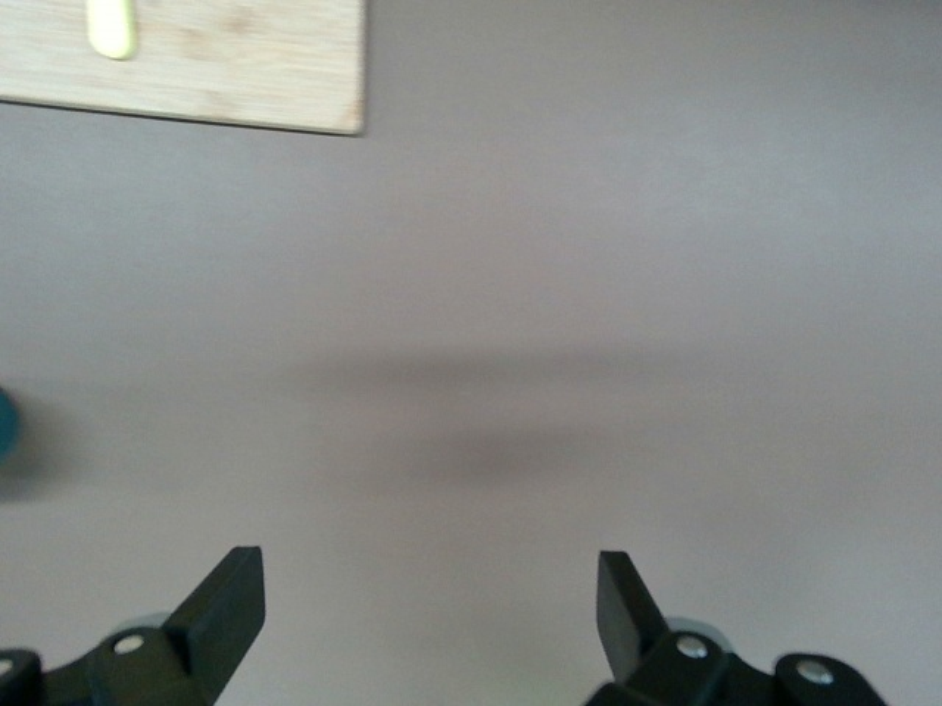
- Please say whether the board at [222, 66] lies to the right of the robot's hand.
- No
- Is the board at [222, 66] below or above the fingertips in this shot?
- Above
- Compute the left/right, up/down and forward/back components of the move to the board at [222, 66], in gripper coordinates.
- 16.4 cm left, 23.4 cm up, 26.4 cm forward
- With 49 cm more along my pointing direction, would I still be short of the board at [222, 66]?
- No
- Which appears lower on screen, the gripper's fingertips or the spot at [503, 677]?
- The spot at [503, 677]
